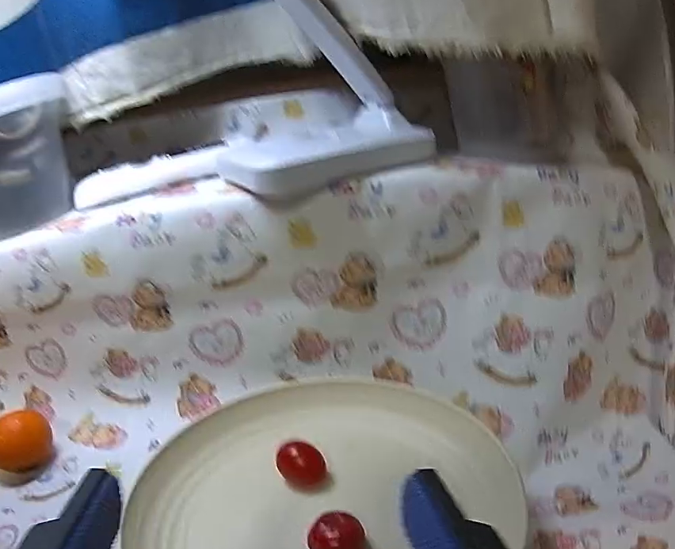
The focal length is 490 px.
The distance between the camera and the spot at (542, 548) comes out to 20.4 cm.
From the viewpoint of this photo, the spot at (310, 183) is 27.5 cm away.
Measured from the camera, the farther of the spot at (1, 467) and the spot at (54, 216) is the spot at (54, 216).
Measured from the camera, the spot at (633, 417) is 30.7 cm away.
